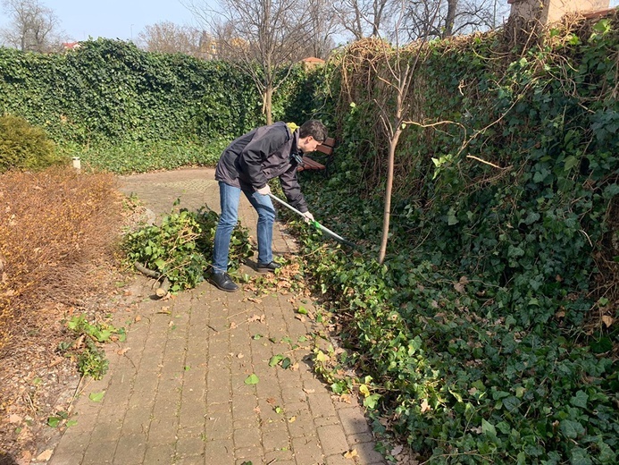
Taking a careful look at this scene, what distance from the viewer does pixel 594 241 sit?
302cm

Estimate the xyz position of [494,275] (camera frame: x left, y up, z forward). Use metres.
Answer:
(-1.65, -0.39, 3.70)

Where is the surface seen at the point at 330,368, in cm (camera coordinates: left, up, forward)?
(-16, -106, 323)

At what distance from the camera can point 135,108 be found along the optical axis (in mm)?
11383

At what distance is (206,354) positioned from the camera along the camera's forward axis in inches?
133

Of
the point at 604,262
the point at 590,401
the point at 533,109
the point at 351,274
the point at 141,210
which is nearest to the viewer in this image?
the point at 590,401

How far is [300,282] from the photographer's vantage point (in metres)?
4.58

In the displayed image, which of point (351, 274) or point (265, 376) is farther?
point (351, 274)

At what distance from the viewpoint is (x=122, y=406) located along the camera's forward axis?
2838 millimetres

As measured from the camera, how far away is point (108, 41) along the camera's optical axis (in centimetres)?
1078

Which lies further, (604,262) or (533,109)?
(533,109)

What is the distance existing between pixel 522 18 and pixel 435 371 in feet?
10.8

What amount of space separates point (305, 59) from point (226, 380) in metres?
11.8

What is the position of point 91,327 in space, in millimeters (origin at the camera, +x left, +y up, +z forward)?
(1804, -787, 3439)

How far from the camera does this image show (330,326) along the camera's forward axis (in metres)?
3.80

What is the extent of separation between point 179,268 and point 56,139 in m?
8.80

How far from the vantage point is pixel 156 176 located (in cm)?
995

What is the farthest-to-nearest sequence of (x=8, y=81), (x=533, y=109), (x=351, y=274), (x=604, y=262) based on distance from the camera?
(x=8, y=81), (x=351, y=274), (x=533, y=109), (x=604, y=262)

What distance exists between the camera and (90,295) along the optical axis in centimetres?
409

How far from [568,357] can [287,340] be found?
2.08m

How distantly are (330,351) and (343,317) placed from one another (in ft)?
1.73

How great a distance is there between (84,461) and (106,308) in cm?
176

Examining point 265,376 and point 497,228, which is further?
point 497,228
